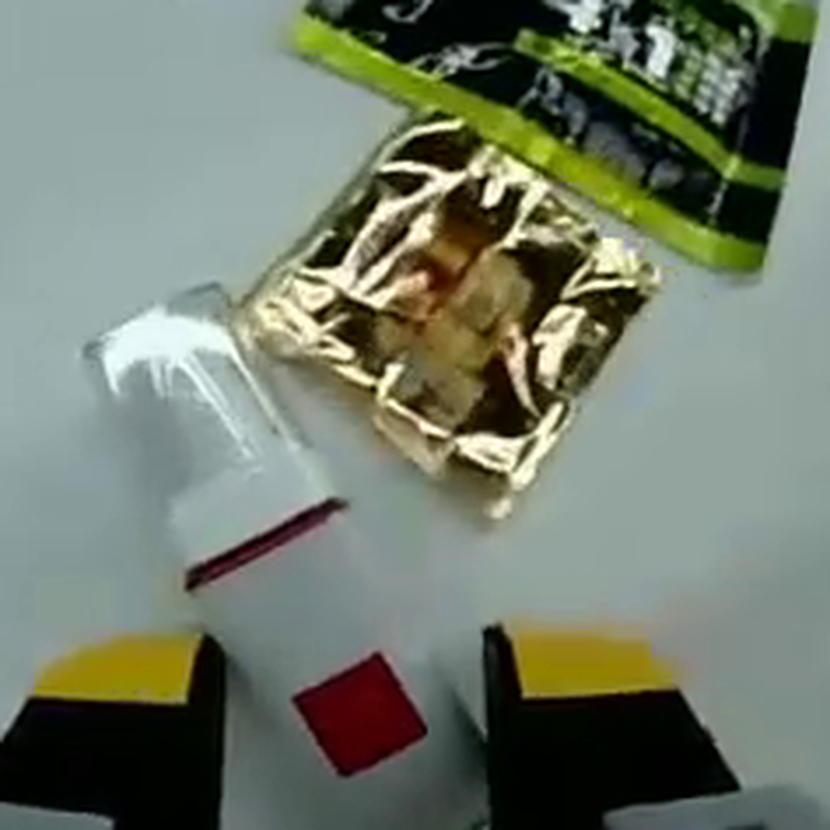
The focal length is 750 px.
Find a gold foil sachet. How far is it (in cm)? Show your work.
Position in the image: (450, 285)
Edge pixels: (332, 207), (579, 396)
Span in the image = √((579 - 332)² + (396 - 207)²) = 311 px
Real span ≈ 6.1 cm
Distance from the camera = focal length × real span / span in the image = 750 × 6.1 / 311 = 14.7 cm
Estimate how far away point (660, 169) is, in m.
0.15
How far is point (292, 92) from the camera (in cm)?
15.4
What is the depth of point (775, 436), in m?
0.14
